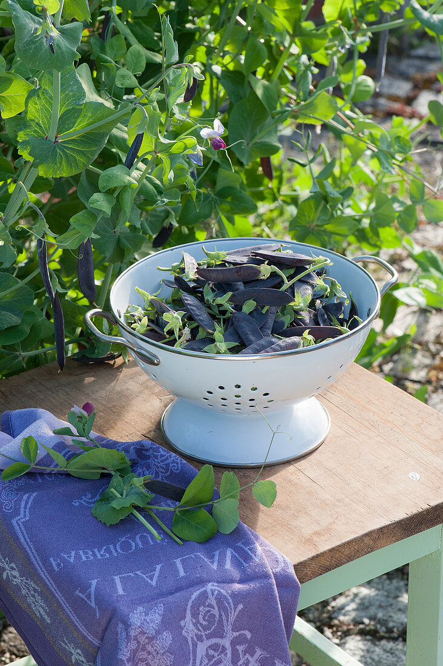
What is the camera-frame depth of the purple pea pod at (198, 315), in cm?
154.4
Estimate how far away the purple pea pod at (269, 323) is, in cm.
154.5
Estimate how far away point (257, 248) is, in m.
1.636
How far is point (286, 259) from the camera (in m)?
1.590
